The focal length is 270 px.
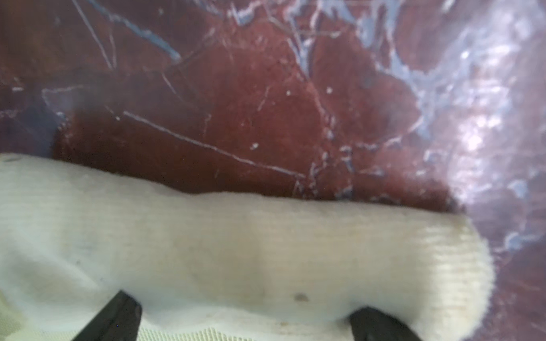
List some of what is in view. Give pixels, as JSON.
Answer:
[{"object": "folded cream cloth", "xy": [228, 242]}]

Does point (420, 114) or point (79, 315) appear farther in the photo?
point (79, 315)

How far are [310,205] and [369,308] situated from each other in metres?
0.033

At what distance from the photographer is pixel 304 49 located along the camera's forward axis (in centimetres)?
6.6

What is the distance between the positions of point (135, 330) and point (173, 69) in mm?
79

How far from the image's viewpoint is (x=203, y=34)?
2.63 inches

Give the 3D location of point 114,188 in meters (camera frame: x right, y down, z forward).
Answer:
(-0.052, 0.005, 0.083)

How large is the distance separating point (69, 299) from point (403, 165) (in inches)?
4.68

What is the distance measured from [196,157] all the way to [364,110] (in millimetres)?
54

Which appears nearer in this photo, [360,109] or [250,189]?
[360,109]

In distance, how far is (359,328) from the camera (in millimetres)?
89

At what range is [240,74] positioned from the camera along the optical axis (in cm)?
7.1

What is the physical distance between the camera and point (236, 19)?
2.51 inches

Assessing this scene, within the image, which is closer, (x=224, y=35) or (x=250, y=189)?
(x=224, y=35)

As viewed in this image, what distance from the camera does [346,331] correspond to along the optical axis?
10.0 centimetres

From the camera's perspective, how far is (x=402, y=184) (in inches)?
3.26

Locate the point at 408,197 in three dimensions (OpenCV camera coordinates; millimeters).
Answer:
(39, 7, 85)

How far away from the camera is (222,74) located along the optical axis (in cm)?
7.2
